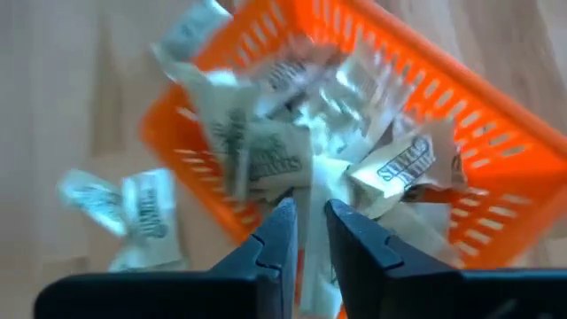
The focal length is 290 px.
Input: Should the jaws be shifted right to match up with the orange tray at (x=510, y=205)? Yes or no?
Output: yes
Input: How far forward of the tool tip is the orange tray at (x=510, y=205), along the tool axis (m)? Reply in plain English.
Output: Along the tool axis, the orange tray at (x=510, y=205) sits beyond the tool tip by 0.008 m.
